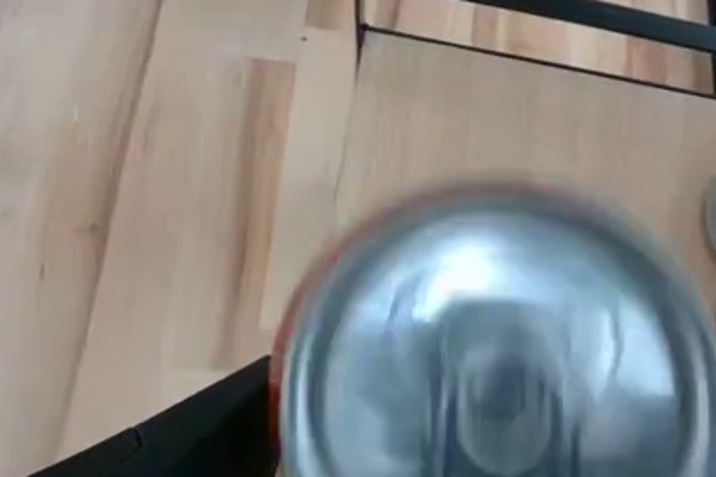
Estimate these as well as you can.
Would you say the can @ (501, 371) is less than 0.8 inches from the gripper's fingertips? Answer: No.
